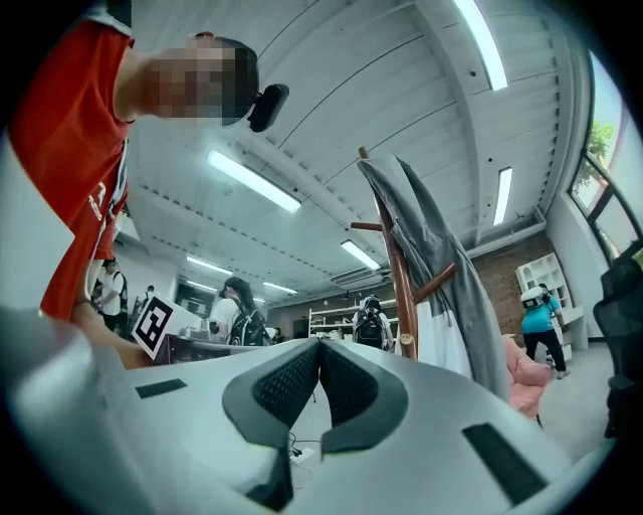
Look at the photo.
The distance from the camera to the spot at (432,282) is 0.22 meters.
In camera coordinates, the spot at (199,295) has a depth of 4.30 meters.
Out of the spot at (339,285) and the spot at (430,254), the one further from the camera is the spot at (339,285).
Along the camera's viewing axis, the spot at (283,166) is 1.60 meters out.
Comparing the spot at (313,285) and the spot at (223,229), the smaller distance from the camera belongs to the spot at (223,229).
